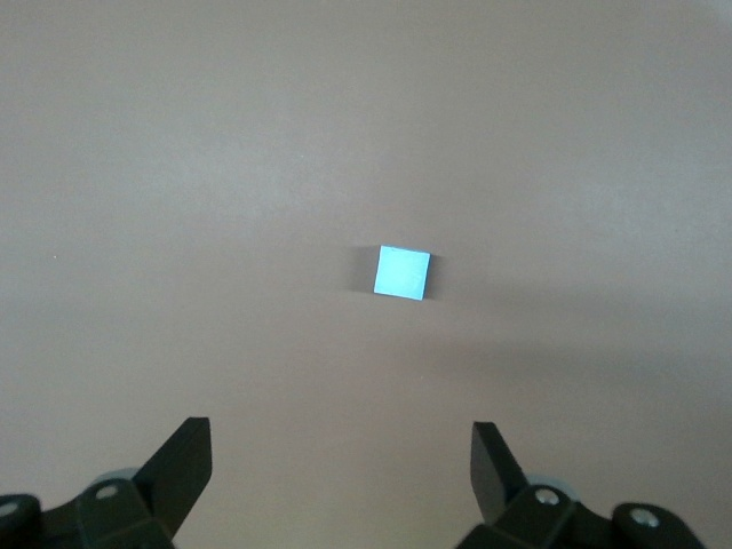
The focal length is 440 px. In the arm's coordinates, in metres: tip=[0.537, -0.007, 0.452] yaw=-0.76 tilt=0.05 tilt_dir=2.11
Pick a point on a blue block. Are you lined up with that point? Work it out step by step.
Blue block: at (403, 271)
Going straight down, the gripper lands at: (377, 299)
Gap right in the image ~ 0.034 m
Gap up in the image ~ 0.042 m
Image right, in the arm's axes = (cos(yaw), sin(yaw)) = (cos(-0.76), sin(-0.76)) = (0.725, -0.689)
Image up, in the arm's axes = (-sin(yaw), cos(yaw)) = (0.689, 0.725)
Move = gap right * image right + gap up * image up = 0.034 * (0.725, -0.689) + 0.042 * (0.689, 0.725) = (0.054, 0.007) m
Target = tip + move = (0.537, -0.007) + (0.054, 0.007) = (0.591, 0.000) m
Length of the move = sqrt(0.054**2 + 0.007**2) = 0.054 m
Lined up (within 0.02 m)? 0.054 >= 0.02, so no
